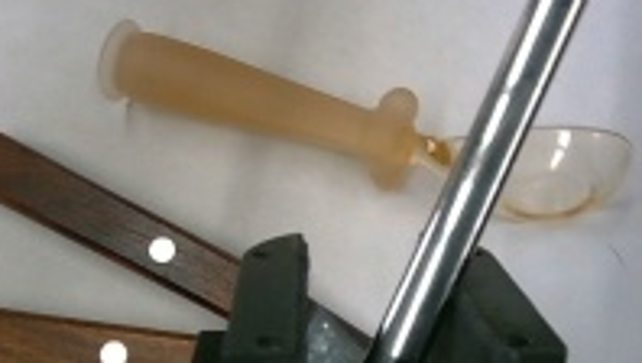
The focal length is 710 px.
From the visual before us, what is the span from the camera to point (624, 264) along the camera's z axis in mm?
163

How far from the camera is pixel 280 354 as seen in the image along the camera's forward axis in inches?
2.91

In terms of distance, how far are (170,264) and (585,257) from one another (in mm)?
97

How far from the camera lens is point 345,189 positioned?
177 millimetres

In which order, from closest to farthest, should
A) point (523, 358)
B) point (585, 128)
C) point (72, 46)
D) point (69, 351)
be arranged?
point (523, 358), point (69, 351), point (585, 128), point (72, 46)

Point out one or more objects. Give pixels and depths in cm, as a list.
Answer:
- translucent amber plastic spoon [299,108]: 17.0 cm

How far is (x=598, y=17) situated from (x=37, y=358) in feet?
0.535

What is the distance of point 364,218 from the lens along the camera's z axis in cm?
17.3

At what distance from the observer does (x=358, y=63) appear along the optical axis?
0.189 m

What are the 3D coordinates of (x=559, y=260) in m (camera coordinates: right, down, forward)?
(0.056, 0.019, 0.165)

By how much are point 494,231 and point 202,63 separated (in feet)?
0.268

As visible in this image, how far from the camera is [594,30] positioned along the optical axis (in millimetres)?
187

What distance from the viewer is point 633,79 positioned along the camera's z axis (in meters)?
0.181

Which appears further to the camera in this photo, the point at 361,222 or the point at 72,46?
the point at 72,46

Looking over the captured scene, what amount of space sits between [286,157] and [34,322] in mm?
73

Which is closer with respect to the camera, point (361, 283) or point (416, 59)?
point (361, 283)

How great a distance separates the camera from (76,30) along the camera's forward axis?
201 mm

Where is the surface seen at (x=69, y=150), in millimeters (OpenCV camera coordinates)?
(-67, -8, 187)
